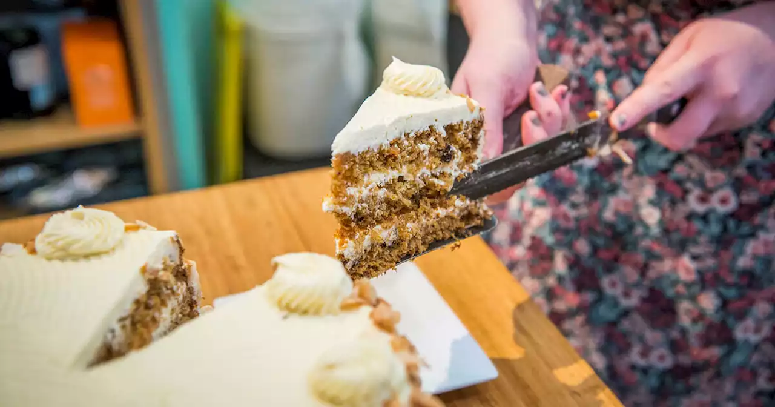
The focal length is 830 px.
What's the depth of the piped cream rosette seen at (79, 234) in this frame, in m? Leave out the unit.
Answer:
0.433
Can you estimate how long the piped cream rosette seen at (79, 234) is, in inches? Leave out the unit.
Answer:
1.9
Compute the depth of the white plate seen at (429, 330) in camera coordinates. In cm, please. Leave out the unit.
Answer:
55.7
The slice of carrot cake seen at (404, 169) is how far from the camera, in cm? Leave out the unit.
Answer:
47.7
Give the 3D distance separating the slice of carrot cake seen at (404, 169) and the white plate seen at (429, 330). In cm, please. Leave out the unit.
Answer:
13.3
